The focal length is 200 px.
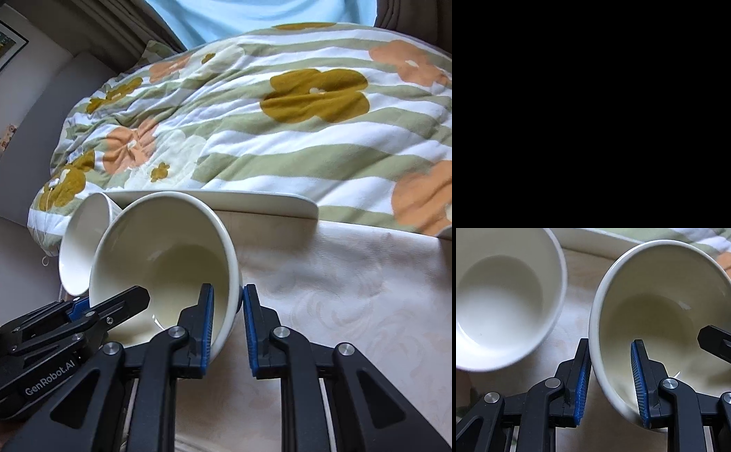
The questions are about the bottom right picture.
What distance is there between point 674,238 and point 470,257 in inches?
16.75

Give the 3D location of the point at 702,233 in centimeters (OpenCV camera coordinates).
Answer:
(29.0, -27.1, 42.7)

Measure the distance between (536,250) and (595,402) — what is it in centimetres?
12.7

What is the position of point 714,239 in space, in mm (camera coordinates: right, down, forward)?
(339, -269, 445)

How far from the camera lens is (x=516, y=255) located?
13.7cm

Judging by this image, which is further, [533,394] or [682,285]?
[682,285]

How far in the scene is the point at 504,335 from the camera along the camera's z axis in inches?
6.16

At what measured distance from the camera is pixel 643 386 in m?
0.08

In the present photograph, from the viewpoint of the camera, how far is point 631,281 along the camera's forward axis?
0.406 ft

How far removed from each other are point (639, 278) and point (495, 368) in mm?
104

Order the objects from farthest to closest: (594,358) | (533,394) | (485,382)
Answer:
(485,382)
(594,358)
(533,394)

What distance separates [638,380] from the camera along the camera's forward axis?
92 millimetres

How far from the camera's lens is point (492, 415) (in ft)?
0.21

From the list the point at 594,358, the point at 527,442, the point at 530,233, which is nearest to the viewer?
the point at 527,442

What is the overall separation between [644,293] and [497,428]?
0.392 ft

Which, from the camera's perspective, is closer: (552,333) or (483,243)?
(483,243)

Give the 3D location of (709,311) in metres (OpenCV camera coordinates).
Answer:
(0.085, -0.018, 0.133)

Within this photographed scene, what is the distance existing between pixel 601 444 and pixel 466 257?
187 mm

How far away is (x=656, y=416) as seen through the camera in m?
0.07

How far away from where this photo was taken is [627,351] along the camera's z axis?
0.462 feet

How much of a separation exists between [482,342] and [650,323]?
0.13m

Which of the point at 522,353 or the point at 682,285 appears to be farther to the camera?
the point at 682,285

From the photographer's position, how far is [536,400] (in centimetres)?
7.4
